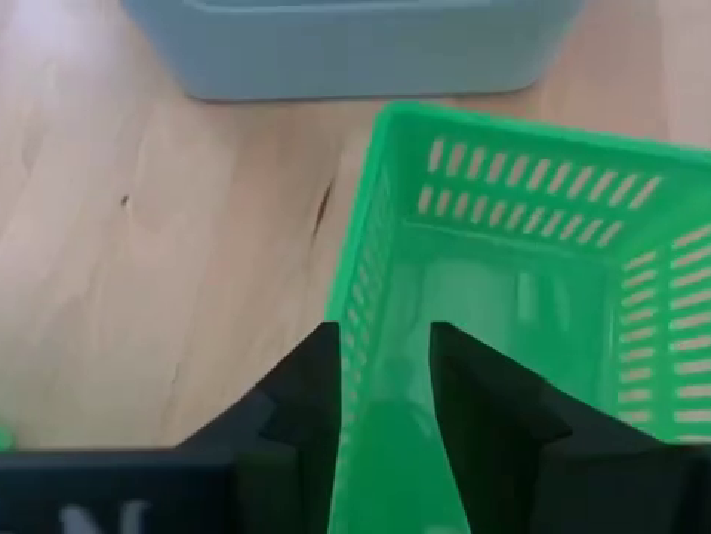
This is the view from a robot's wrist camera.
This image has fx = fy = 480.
Let me know the depth of point <193, 251>. Measure in meters. Format: JSON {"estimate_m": 0.206}
Point <94, 106> to point <283, 255>, how far, in meters? Format: JSON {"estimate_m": 0.130}
Give me the depth of point <283, 255>. Measure in meters. Format: JSON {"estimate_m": 0.204}
Seen from the camera, which is farther off, point <94, 106> or point <148, 309>? Format: JSON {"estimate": "point <94, 106>"}
